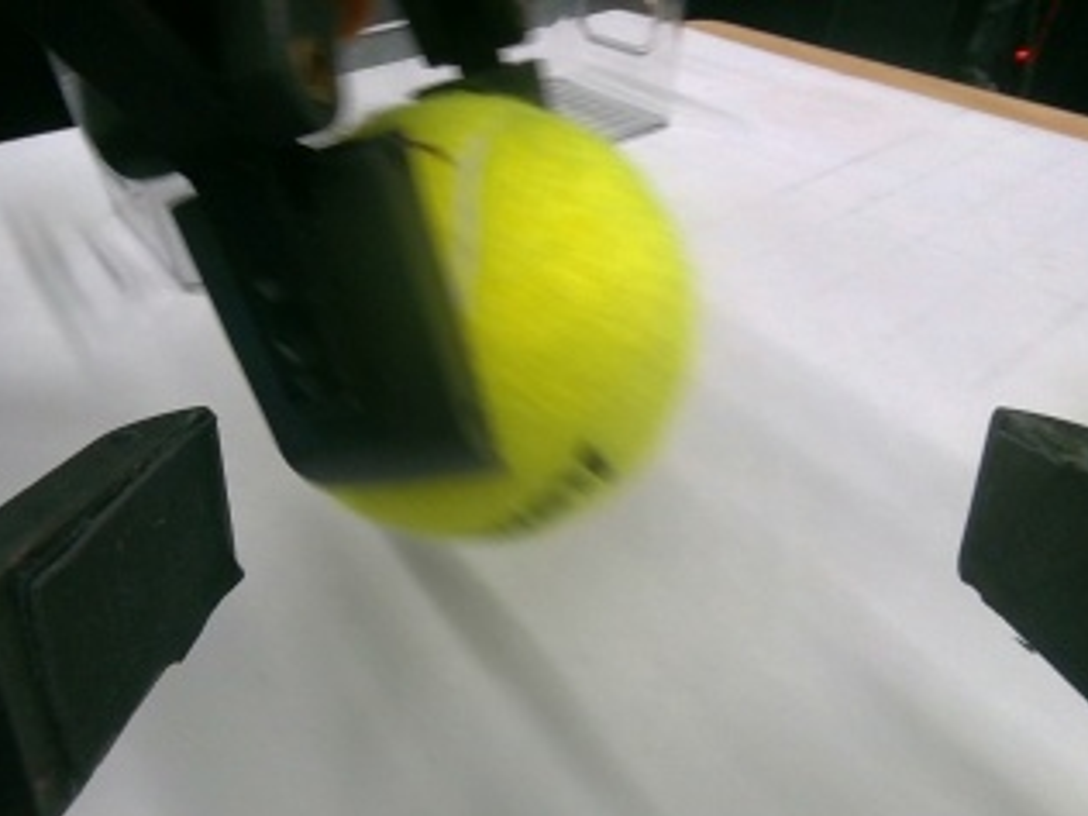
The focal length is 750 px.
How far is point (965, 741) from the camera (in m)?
0.140
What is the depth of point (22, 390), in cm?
22.4
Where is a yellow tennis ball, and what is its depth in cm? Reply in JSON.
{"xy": [556, 246], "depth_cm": 9.2}
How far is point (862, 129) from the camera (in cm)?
36.9
